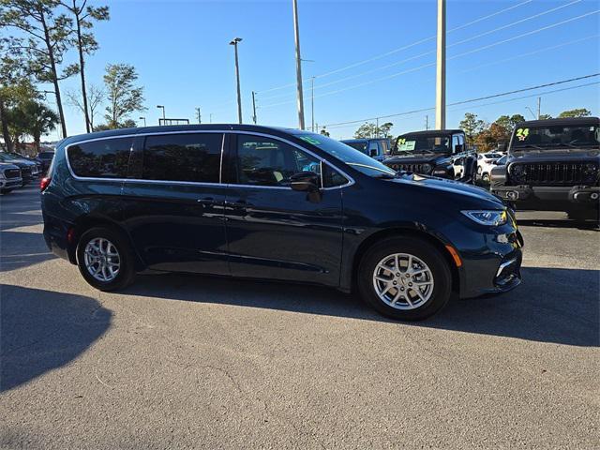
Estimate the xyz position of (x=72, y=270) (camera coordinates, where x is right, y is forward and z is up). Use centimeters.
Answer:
(-307, 605, -61)

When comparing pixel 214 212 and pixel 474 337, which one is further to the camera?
pixel 214 212

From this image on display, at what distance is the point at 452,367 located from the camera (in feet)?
10.6

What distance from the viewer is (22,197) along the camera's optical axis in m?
16.8

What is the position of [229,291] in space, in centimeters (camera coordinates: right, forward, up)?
(-80, 504, -74)

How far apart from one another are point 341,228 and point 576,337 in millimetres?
2131

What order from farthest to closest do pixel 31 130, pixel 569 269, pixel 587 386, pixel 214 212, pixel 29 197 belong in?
pixel 31 130 > pixel 29 197 > pixel 569 269 > pixel 214 212 > pixel 587 386

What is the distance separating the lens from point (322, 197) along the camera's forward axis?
4.16 metres

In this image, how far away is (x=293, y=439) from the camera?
99.0 inches

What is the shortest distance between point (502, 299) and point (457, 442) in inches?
97.5

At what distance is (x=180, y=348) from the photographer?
3670 millimetres

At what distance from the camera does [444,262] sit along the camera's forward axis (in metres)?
3.89

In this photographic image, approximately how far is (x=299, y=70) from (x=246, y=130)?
20179 millimetres

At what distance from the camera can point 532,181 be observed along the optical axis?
25.8ft

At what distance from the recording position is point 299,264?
169 inches

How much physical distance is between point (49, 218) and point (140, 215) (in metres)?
1.36

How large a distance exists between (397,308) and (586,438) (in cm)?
180

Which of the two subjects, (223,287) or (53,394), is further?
(223,287)

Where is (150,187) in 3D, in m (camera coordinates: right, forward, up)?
(-1.60, 4.80, 0.41)

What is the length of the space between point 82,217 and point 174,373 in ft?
8.73

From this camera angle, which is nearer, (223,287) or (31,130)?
(223,287)

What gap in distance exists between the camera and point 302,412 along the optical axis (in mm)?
2766

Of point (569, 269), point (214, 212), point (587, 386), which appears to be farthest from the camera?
point (569, 269)
